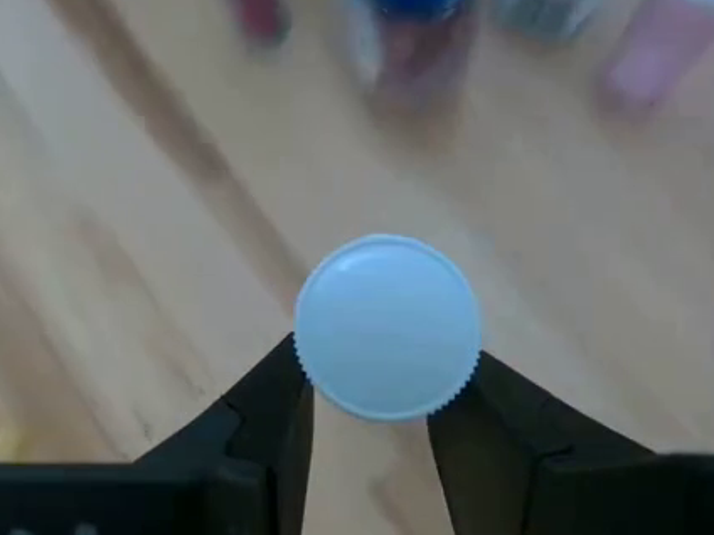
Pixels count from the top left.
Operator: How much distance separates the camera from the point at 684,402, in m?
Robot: The point at 684,402 is at a depth of 0.177 metres.
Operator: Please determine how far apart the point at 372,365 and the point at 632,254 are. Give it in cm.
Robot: The estimated distance from the point at 632,254 to the point at 372,365 is 14.4 centimetres.
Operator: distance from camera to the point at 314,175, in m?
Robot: The estimated depth of the point at 314,175 from the camera is 0.204 metres.
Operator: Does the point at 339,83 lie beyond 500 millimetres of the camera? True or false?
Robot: False.
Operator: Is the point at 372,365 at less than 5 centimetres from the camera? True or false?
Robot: False.
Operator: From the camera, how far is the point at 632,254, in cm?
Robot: The range from the camera to the point at 632,254 is 18.8 centimetres.
